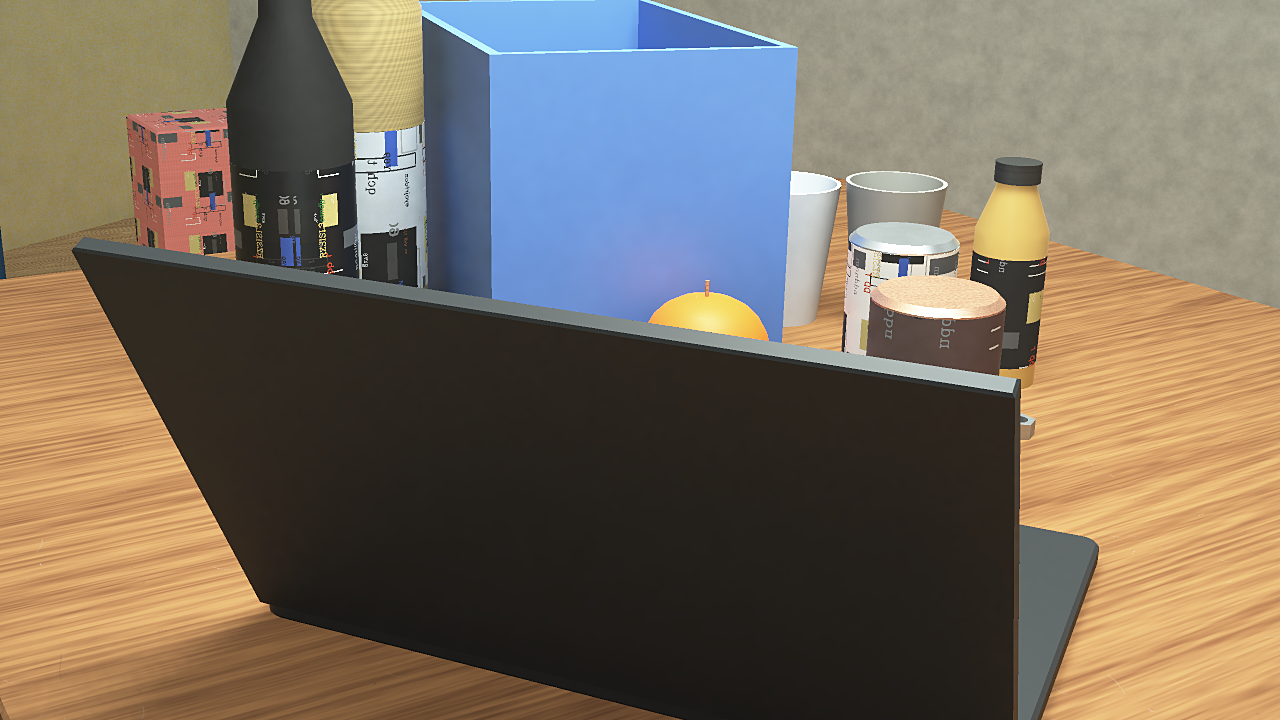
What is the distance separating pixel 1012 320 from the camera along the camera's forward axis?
1015mm

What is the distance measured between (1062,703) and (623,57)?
0.477 m

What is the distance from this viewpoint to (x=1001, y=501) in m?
0.472

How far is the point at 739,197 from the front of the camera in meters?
0.999

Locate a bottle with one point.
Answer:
(1015, 259)

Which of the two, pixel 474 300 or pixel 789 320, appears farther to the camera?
pixel 789 320

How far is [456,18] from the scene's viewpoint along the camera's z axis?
1.196 meters

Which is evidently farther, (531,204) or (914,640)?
(531,204)

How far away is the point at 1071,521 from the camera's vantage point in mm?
834

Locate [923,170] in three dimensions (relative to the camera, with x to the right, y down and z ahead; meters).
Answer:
(0.781, -0.522, 4.260)

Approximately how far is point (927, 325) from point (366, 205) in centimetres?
40.8

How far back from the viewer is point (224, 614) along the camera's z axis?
0.715 metres

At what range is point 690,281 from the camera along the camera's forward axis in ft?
3.302

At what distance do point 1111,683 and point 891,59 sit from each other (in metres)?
3.701

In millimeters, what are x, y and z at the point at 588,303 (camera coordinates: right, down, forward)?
(-33, -36, 988)

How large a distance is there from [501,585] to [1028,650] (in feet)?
0.770

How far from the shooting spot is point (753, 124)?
38.82 inches

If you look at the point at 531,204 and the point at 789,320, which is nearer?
the point at 531,204
